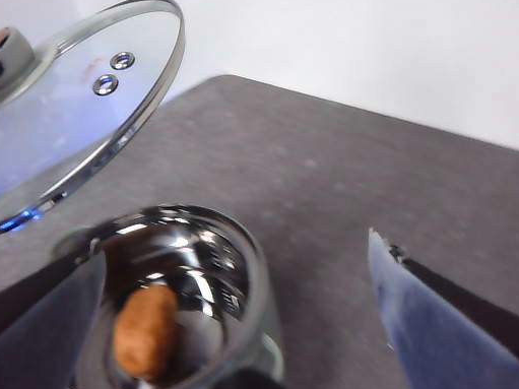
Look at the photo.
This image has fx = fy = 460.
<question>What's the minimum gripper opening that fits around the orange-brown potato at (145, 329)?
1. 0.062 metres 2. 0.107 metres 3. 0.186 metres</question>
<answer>1.</answer>
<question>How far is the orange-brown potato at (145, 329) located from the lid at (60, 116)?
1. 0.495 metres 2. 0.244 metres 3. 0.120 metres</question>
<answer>2.</answer>
